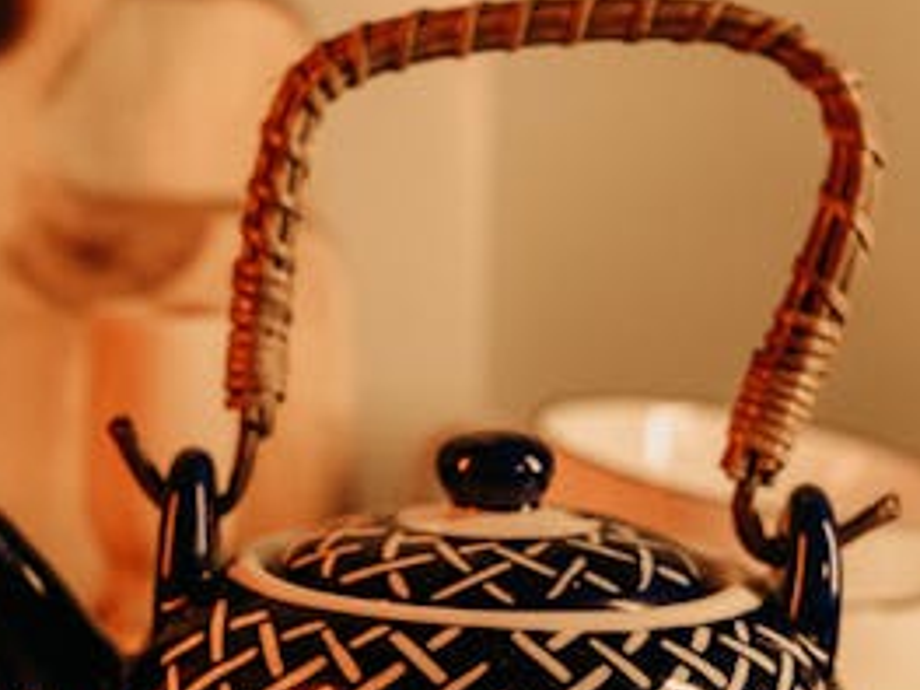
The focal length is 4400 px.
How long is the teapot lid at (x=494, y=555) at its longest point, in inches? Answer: 3.5 inches.
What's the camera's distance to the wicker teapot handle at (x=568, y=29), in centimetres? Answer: Close to 79.0 centimetres.
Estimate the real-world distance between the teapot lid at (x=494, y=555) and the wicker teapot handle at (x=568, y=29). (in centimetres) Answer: My estimate is 9.7 centimetres.
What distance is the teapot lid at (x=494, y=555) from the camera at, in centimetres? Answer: Depth: 77.1 centimetres.
